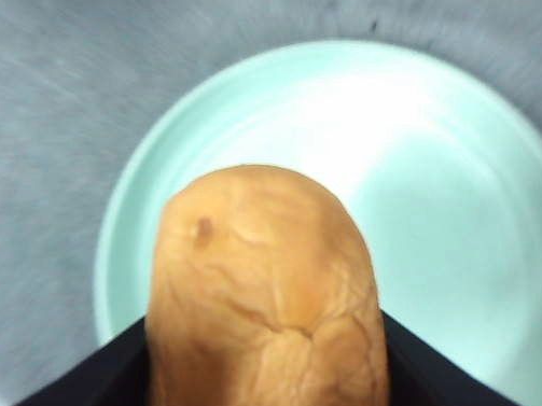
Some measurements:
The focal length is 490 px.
Looking at this photo, what's the depth of pixel 200,318? A rough figure will do.
About 86 mm
Looking at this photo, what's the depth of the plate located at 449,196? A rough figure will do.
About 214 mm
Looking at this photo, what's the depth of pixel 200,41? A rough figure will do.
About 248 mm
Looking at this photo, what's the depth of pixel 199,311? A rough figure will do.
About 86 mm
Looking at this photo, what's the depth of pixel 307,304? A rough figure will do.
About 86 mm
Looking at this photo, what's the depth of pixel 208,211? A rough figure will do.
About 95 mm
